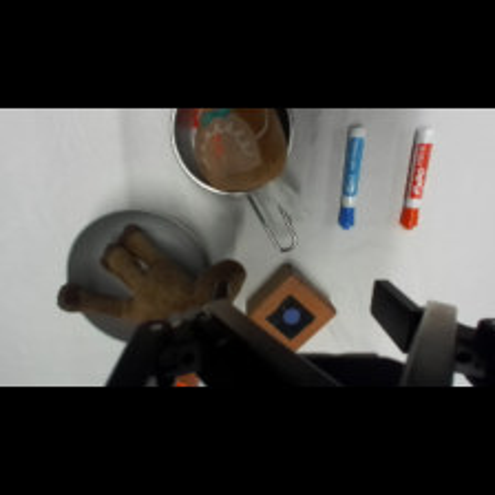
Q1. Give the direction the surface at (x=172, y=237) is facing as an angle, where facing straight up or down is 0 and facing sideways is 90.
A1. 7°

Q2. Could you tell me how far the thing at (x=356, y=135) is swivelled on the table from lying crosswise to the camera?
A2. 88°

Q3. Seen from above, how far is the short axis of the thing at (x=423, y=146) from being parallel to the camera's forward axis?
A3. 87°

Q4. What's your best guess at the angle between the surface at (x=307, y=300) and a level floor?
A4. 0°

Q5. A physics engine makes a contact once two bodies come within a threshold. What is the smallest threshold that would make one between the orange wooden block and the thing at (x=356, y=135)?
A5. 8 centimeters

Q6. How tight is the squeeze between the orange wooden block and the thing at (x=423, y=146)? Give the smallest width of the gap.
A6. 14 centimeters

